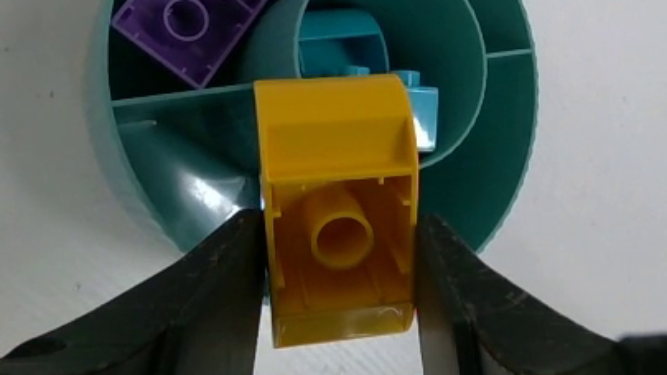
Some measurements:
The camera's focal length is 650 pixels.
A grasp on the yellow rectangular plastic brick near (336,137) requires a jaw opening of about 3.1 centimetres.
Measured end to end, the yellow rectangular plastic brick near (336,137) is approximately 5.7 centimetres.
